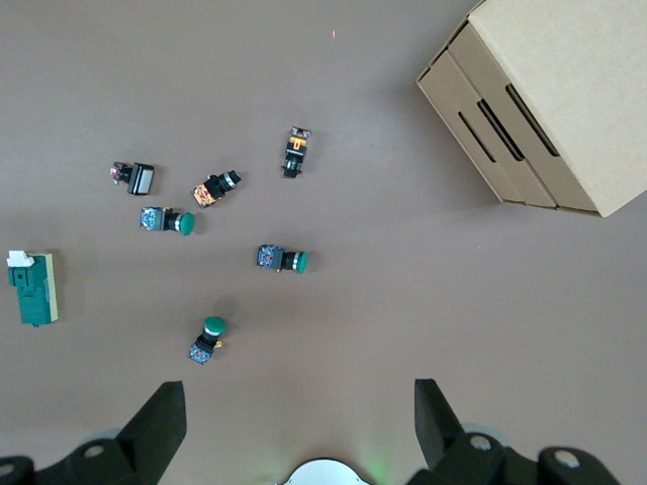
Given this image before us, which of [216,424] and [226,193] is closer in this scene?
[226,193]

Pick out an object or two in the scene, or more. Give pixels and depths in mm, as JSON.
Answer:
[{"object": "green push-buttons", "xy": [206, 342], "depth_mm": 668}]

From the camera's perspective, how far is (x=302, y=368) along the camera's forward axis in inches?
27.47

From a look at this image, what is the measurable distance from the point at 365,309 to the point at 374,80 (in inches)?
14.84

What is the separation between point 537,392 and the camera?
0.695 m

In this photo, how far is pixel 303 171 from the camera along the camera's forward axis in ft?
2.101

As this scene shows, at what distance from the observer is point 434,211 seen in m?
0.646

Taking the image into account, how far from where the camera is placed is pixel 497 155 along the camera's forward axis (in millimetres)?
522

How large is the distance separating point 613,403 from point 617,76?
60.1 cm

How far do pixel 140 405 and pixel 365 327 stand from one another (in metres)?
0.442

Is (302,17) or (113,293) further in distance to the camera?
(113,293)

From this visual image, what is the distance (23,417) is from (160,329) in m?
0.325

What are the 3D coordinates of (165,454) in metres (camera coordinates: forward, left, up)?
(0.131, 0.054, -0.071)

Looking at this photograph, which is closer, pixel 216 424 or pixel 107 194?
pixel 107 194

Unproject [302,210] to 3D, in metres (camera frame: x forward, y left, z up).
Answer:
(0.651, 0.038, 0.055)

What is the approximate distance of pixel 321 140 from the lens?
63.2 centimetres

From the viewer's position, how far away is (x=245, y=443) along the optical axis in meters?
0.725

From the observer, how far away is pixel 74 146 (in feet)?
2.107
